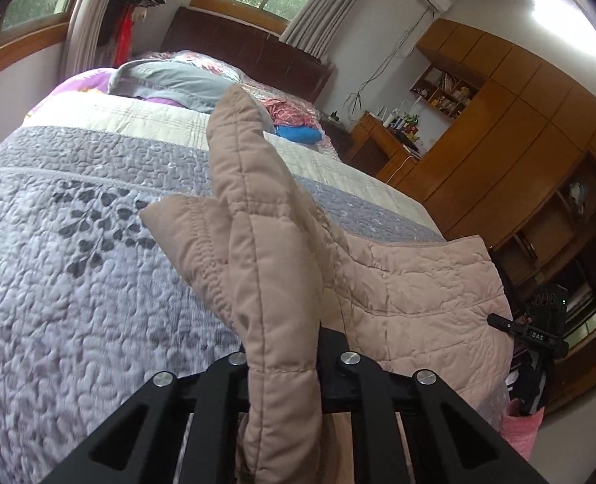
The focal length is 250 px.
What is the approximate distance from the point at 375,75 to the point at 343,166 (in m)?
2.595

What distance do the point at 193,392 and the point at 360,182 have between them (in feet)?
2.615

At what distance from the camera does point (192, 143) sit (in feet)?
1.539

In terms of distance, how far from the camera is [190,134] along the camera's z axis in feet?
1.587

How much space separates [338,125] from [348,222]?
2506 mm

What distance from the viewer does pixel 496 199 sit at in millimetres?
1418

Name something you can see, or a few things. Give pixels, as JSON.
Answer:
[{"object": "jacket", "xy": [414, 287]}, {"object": "quilt", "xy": [70, 295]}]

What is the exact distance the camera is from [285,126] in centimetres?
153.9

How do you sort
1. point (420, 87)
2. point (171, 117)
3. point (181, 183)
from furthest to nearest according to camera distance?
1. point (420, 87)
2. point (171, 117)
3. point (181, 183)

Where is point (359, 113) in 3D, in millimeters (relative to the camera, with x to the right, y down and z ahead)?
(803, -1676, 2853)

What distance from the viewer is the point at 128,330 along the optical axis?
0.206m

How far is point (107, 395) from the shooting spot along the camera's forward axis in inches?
5.95

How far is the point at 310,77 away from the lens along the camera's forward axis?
2294 mm

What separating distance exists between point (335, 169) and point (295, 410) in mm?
748

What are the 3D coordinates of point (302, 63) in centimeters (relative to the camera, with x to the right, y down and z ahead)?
(5.5, -191.2, 214.8)

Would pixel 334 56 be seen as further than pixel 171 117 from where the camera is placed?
Yes

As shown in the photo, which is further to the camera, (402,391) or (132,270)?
(132,270)

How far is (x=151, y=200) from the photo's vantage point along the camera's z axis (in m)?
0.324
